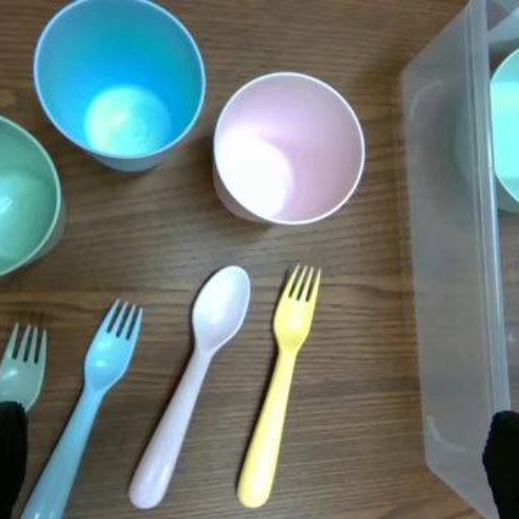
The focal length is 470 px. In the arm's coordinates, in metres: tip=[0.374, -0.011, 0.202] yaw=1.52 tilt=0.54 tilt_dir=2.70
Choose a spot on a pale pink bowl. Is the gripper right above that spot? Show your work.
Pale pink bowl: pixel (289, 139)
Where the gripper would land: (184, 324)
Gap right in the image ~ 0.059 m
Gap up in the image ~ 0.116 m
Image right, in the arm's axes = (cos(yaw), sin(yaw)) = (cos(1.52), sin(1.52)) = (0.051, 0.999)
Image up, in the arm's axes = (-sin(yaw), cos(yaw)) = (-0.999, 0.051)
Move = gap right * image right + gap up * image up = 0.059 * (0.051, 0.999) + 0.116 * (-0.999, 0.051) = (-0.113, 0.065) m
Target = tip + move = (0.374, -0.011) + (-0.113, 0.065) = (0.261, 0.054) m
Length of the move = sqrt((-0.113)**2 + 0.065**2) = 0.130 m
Lined up (within 0.02 m)? 0.130 >= 0.02, so no
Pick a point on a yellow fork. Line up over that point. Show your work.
Yellow fork: pixel (294, 310)
Where the gripper would land: (184, 324)
Gap right in the image ~ 0.071 m
Gap up in the image ~ 0.010 m
Image right, in the arm's axes = (cos(yaw), sin(yaw)) = (cos(1.52), sin(1.52)) = (0.051, 0.999)
Image up, in the arm's axes = (-sin(yaw), cos(yaw)) = (-0.999, 0.051)
Move = gap right * image right + gap up * image up = 0.071 * (0.051, 0.999) + 0.010 * (-0.999, 0.051) = (-0.006, 0.071) m
Target = tip + move = (0.374, -0.011) + (-0.006, 0.071) = (0.368, 0.060) m
Length of the move = sqrt((-0.006)**2 + 0.071**2) = 0.071 m
Lined up already (within 0.02 m)? 0.071 >= 0.02, so no
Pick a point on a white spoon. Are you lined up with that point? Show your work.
White spoon: pixel (221, 304)
Where the gripper would land: (184, 324)
Gap right in the image ~ 0.021 m
Gap up in the image ~ 0.013 m
Image right, in the arm's axes = (cos(yaw), sin(yaw)) = (cos(1.52), sin(1.52)) = (0.051, 0.999)
Image up, in the arm's axes = (-sin(yaw), cos(yaw)) = (-0.999, 0.051)
Move = gap right * image right + gap up * image up = 0.021 * (0.051, 0.999) + 0.013 * (-0.999, 0.051) = (-0.012, 0.022) m
Target = tip + move = (0.374, -0.011) + (-0.012, 0.022) = (0.362, 0.011) m
Length of the move = sqrt((-0.012)**2 + 0.022**2) = 0.025 m
Lined up (within 0.02 m)? 0.025 >= 0.02, so no
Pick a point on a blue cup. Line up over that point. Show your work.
Blue cup: pixel (118, 62)
Where the gripper would land: (184, 324)
Gap right in the image ~ -0.043 m
Gap up in the image ~ 0.152 m
Image right, in the arm's axes = (cos(yaw), sin(yaw)) = (cos(1.52), sin(1.52)) = (0.051, 0.999)
Image up, in the arm's axes = (-sin(yaw), cos(yaw)) = (-0.999, 0.051)
Move = gap right * image right + gap up * image up = -0.043 * (0.051, 0.999) + 0.152 * (-0.999, 0.051) = (-0.154, -0.035) m
Target = tip + move = (0.374, -0.011) + (-0.154, -0.035) = (0.220, -0.046) m
Length of the move = sqrt((-0.154)**2 + (-0.035)**2) = 0.158 m
Lined up already (within 0.02 m)? 0.158 >= 0.02, so no
